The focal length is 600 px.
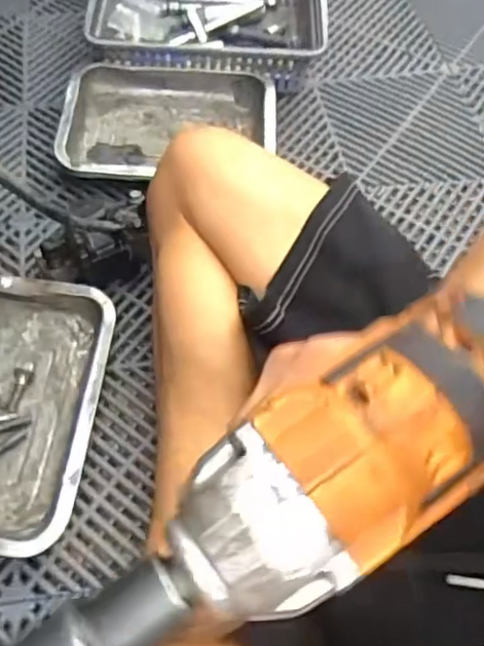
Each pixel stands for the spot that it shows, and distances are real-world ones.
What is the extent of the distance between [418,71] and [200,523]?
0.821 meters

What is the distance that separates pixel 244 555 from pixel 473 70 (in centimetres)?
85.6

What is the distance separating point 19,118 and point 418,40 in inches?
22.94

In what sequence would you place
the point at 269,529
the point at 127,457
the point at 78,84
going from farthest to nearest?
the point at 78,84 → the point at 127,457 → the point at 269,529

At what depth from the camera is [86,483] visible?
535mm

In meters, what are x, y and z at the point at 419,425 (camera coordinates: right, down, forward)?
(0.053, 0.031, 0.190)

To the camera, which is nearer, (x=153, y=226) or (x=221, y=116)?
(x=153, y=226)

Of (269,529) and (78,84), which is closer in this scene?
(269,529)

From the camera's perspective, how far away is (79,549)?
19.89 inches

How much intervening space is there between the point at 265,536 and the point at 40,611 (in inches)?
15.54

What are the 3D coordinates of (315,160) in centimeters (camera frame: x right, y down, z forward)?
(9.1, -20.5, 75.1)

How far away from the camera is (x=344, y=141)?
0.768 metres

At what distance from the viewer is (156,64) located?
2.411 feet

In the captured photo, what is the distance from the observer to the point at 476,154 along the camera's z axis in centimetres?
78.5

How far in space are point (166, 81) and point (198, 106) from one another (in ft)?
0.169

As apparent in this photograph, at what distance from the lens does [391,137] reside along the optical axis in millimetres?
780

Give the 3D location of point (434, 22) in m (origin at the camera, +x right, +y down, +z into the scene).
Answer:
(0.282, -0.448, 0.892)

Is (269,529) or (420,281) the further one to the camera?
(420,281)

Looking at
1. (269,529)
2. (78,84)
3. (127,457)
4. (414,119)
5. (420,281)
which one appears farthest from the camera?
(414,119)

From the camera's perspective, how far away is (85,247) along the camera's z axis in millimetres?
575

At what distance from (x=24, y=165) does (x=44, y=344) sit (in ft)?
0.836

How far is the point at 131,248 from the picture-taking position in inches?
23.39

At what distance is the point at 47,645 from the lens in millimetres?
183
